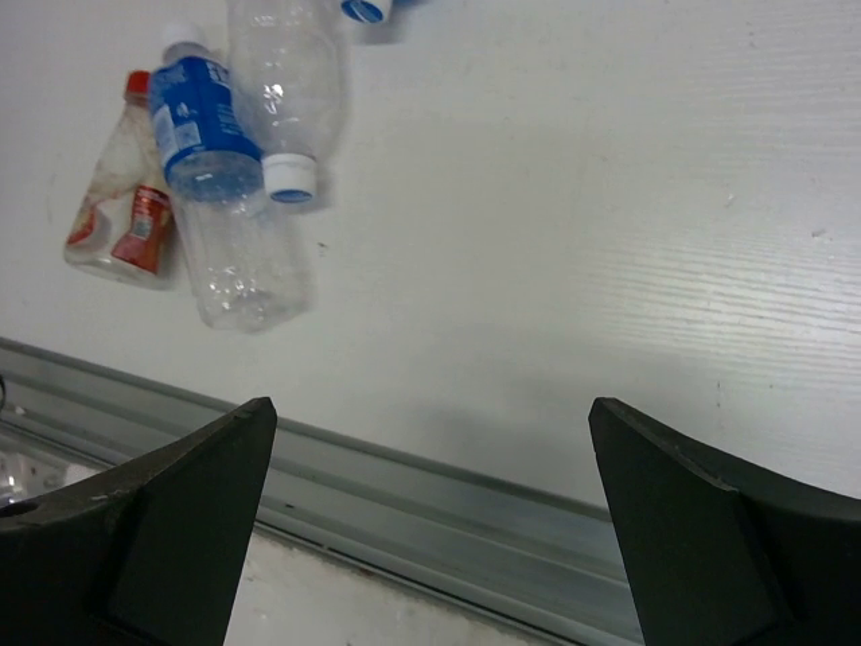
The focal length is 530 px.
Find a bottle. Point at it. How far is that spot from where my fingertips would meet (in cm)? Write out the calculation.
Where the fingertips would meet: pixel (430, 410), depth ≈ 14.9 cm
Bottle: pixel (285, 73), depth ≈ 32.1 cm
Forward = object depth − fingertip depth = 32.1 − 14.9 = 17.2 cm
Right of the fingertips ≈ -9.1 cm
Down from the fingertips ≈ -17.8 cm
Total distance = √(forward² + right² + down²) = √(17.2² + (-9.1)² + (-17.8)²) = 26.4 cm
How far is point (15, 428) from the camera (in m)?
0.481
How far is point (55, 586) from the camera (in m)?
0.066
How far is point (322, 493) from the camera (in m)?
0.340
